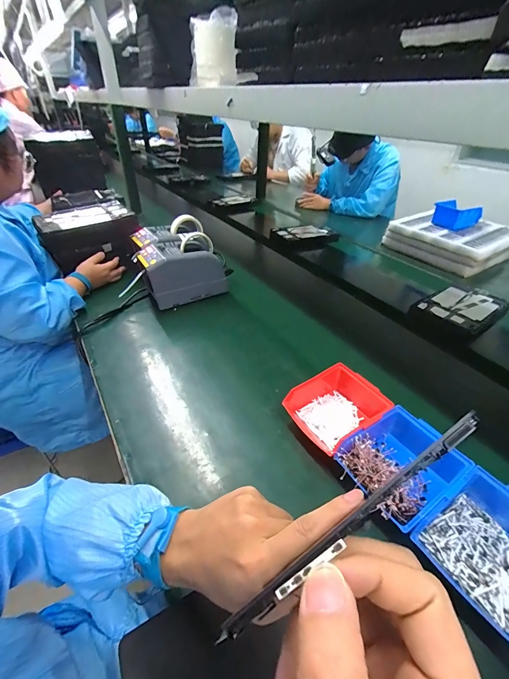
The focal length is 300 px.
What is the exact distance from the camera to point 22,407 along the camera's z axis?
778 millimetres

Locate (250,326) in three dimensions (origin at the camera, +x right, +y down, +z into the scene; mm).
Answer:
(-9, -31, 723)

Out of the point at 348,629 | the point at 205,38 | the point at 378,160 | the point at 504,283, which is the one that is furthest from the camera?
the point at 378,160

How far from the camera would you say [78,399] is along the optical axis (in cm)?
80.9

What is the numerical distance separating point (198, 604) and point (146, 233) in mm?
852

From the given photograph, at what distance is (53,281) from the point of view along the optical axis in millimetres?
753

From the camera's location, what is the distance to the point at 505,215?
1.86 m

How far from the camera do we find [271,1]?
45.7cm

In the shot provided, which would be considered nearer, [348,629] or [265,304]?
[348,629]

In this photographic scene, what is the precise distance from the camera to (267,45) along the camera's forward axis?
0.51 metres

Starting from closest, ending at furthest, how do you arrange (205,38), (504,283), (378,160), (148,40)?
(205,38) → (148,40) → (504,283) → (378,160)

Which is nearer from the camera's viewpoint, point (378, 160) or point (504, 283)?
point (504, 283)

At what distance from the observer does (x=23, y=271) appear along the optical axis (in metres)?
0.67

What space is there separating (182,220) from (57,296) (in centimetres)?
39.2

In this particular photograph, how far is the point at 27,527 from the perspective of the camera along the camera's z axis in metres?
0.28

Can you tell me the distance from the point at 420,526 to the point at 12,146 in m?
1.05

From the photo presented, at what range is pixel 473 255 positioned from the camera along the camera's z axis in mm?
928

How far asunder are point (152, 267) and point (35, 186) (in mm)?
1857

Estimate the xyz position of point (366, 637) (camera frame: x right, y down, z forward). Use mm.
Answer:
(52, 138, 141)

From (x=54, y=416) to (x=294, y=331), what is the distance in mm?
684

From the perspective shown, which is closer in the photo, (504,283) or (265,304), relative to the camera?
(265,304)

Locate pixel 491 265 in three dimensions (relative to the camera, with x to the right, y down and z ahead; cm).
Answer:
(80.5, -25.1, 103.2)

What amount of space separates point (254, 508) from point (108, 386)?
1.521 ft
